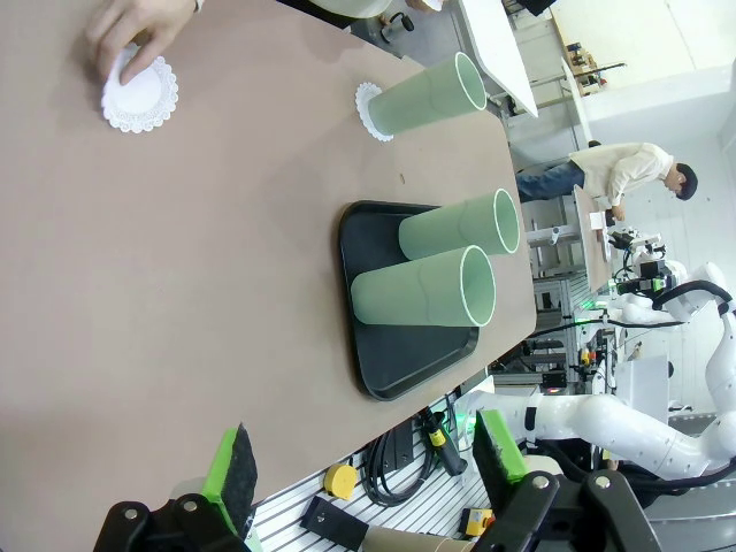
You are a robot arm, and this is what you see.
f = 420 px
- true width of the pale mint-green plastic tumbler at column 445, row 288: 0.07 m
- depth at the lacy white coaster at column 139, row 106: 0.32 m
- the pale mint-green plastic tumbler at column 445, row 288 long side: 0.17 m
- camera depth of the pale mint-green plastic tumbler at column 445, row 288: 0.41 m
